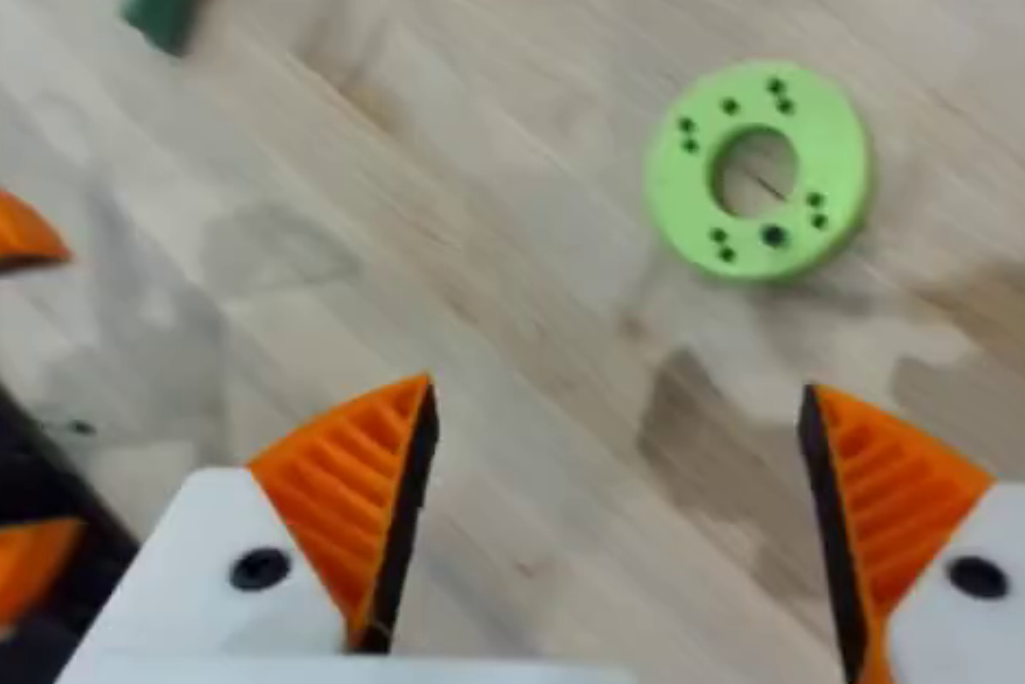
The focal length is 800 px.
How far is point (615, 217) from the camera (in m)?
0.365
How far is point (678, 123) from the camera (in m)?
0.334
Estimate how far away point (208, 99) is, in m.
0.442
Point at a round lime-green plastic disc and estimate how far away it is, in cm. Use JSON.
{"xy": [766, 95], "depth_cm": 32.0}
